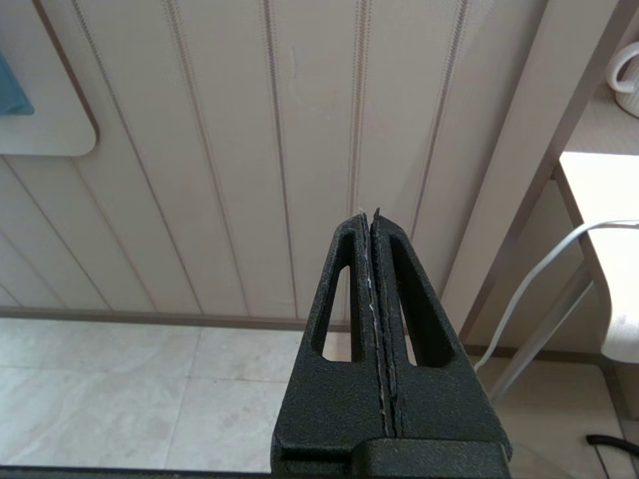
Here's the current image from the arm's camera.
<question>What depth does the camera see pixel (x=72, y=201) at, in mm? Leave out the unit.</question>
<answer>937</answer>
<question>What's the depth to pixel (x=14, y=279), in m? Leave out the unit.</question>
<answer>1.225</answer>
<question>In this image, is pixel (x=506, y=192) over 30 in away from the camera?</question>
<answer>no</answer>
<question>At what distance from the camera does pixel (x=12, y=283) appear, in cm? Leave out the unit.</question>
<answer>124.7</answer>
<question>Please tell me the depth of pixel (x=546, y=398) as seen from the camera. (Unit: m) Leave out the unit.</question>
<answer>1.024</answer>
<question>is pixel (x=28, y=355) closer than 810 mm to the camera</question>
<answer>no</answer>
